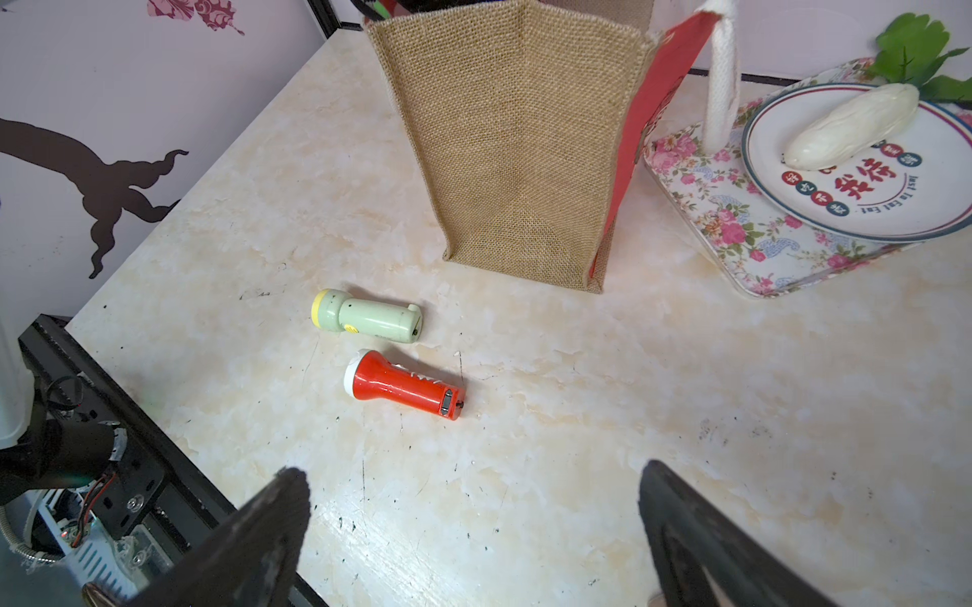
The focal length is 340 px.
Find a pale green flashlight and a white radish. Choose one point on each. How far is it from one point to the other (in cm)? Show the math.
Pale green flashlight: pixel (339, 312), depth ≈ 37.9 cm
White radish: pixel (855, 117), depth ≈ 33.6 cm
Difference in the image plane ≈ 55.8 cm
Depth difference = 37.9 - 33.6 = 4.3 cm
Distance = √(difference in the image plane² + depth difference²) = √(55.8² + 4.3²) = 56.0 cm
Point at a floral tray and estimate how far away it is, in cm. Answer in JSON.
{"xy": [777, 256], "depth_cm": 34.6}
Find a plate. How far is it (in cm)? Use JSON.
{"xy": [876, 205], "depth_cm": 34.1}
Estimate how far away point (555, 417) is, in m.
0.328
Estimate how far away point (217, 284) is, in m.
0.488
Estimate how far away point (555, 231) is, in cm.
34.1
